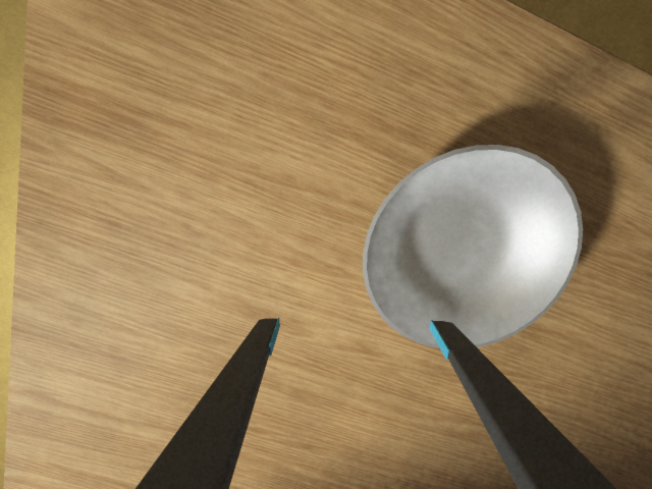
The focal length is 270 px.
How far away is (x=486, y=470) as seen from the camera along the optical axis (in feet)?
1.008

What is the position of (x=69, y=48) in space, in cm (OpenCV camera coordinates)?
(-17.5, -13.4, 18.5)

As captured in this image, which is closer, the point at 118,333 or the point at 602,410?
the point at 118,333

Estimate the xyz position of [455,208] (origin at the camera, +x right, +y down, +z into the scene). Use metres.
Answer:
(0.102, -0.029, 0.214)

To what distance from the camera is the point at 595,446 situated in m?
0.296

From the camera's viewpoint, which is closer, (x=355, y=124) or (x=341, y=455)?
(x=355, y=124)

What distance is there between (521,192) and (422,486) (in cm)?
34.2

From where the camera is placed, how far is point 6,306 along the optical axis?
3.086 ft

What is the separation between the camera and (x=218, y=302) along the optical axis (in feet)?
0.800

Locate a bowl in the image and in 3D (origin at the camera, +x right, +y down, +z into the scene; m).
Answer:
(473, 245), at (0.121, 0.000, 0.223)

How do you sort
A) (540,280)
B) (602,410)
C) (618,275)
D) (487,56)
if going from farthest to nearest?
(602,410), (618,275), (540,280), (487,56)

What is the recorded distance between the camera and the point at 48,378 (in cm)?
27.0

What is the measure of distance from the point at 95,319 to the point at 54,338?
49 millimetres

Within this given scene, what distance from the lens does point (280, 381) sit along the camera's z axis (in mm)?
270

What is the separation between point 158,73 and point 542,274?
12.50 inches

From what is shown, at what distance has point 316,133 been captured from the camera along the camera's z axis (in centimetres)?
20.1

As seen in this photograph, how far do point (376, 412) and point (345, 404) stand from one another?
3.3 cm

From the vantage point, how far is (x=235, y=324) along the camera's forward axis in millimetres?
251
